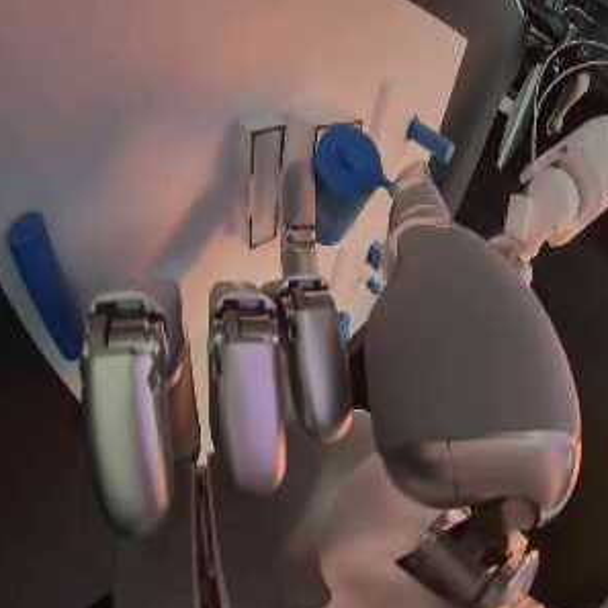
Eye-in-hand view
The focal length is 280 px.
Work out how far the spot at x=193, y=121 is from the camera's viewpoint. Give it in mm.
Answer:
Around 99 millimetres.
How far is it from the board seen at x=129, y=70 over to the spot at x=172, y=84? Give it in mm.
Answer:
Around 18 millimetres.
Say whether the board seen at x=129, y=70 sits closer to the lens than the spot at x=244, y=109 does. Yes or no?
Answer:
Yes.
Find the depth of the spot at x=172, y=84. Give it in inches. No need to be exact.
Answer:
Around 3 inches.
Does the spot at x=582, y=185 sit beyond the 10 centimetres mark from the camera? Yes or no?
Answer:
Yes.
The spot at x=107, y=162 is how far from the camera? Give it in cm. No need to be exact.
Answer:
Around 8 centimetres.
